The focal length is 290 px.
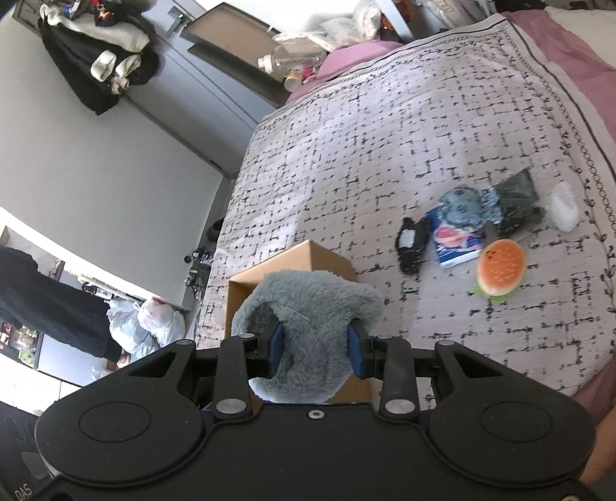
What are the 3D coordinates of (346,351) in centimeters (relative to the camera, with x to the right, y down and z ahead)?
(1.3, 4.3, 12.3)

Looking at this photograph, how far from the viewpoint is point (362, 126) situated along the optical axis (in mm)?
508

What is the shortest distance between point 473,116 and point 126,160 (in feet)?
5.231

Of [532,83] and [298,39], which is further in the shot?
[298,39]

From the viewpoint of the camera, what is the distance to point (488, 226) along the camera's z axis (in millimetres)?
260

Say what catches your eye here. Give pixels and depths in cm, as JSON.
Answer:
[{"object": "fluffy blue cloth", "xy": [312, 308], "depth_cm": 13.0}]

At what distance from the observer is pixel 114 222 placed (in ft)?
3.890

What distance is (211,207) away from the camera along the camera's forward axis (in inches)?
67.81

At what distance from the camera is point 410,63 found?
48.8 cm

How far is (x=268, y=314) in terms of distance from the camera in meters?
0.136

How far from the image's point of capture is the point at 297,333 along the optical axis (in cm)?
12.5

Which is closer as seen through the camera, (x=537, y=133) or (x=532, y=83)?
(x=537, y=133)

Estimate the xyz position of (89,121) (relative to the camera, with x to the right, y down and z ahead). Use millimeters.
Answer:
(-1202, -706, 1046)

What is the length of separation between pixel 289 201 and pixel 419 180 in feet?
0.857

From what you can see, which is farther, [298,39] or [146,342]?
[146,342]

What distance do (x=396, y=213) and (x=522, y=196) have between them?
170 millimetres

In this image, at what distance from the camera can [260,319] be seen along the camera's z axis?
137mm

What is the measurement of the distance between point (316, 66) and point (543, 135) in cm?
76.8
